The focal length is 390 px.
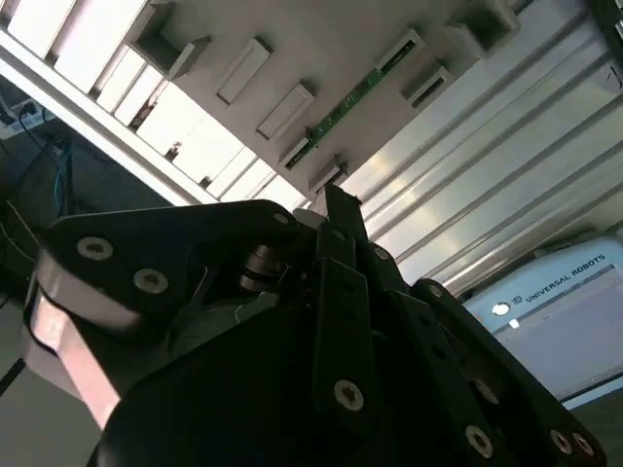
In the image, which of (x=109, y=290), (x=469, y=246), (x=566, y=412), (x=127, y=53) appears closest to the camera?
(x=109, y=290)

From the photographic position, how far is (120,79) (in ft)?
1.060

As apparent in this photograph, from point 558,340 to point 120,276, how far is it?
19.17 inches

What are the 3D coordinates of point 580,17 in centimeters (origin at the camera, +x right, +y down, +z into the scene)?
(20.3, -15.9, 28.6)

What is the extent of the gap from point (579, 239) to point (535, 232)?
0.125 ft

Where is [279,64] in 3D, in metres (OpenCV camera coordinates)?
(-0.024, -0.132, 0.305)

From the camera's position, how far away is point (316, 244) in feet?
0.386

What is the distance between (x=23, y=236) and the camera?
1.365 m

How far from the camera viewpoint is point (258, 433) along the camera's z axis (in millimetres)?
61

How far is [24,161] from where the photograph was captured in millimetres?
1210

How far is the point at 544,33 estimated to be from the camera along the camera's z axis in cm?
29.3

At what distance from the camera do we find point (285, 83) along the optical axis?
1.023 feet

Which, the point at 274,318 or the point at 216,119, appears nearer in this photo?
the point at 274,318

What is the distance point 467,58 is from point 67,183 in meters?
1.256

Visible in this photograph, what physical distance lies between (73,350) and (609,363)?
0.558 metres

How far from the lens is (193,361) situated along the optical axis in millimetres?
67

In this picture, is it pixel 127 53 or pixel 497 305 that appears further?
pixel 497 305

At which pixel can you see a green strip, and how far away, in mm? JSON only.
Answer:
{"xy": [355, 94], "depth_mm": 307}
